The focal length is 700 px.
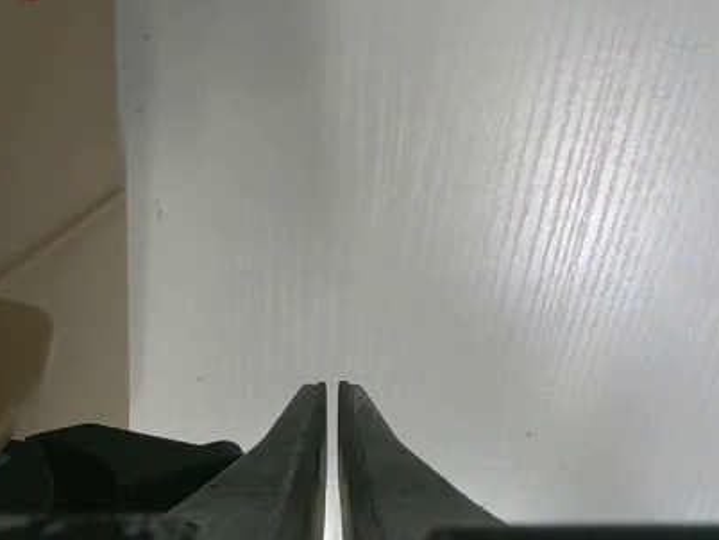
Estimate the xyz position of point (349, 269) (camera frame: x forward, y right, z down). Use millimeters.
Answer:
(234, -4, 0)

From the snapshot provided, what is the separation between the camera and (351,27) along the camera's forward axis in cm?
20.6

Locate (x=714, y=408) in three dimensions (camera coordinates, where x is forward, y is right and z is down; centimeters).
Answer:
(24.4, 12.4, 4.8)

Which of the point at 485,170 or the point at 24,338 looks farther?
the point at 485,170

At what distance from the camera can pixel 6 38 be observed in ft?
0.466

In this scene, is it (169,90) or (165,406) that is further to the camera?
(165,406)

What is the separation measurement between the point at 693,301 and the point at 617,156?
2.21 inches

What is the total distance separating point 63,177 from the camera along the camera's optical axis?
182 mm

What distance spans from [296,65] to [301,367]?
103 millimetres

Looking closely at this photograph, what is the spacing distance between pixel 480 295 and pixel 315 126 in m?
0.077

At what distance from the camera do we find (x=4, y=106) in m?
0.145

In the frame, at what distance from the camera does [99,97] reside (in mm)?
201

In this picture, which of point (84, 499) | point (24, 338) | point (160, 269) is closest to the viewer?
point (84, 499)

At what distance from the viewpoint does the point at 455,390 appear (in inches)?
9.78

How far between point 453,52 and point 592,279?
85 mm

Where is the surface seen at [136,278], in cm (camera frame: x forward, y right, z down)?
(24.0, -7.7, 0.3)

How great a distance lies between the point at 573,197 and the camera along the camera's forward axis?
0.221m

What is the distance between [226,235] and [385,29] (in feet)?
0.268

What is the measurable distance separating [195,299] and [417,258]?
7.8 centimetres

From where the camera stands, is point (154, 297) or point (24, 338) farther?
point (154, 297)

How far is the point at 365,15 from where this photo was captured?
8.07 inches

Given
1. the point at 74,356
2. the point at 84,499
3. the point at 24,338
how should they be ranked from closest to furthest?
1. the point at 84,499
2. the point at 24,338
3. the point at 74,356

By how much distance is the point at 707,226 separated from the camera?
22.1 cm
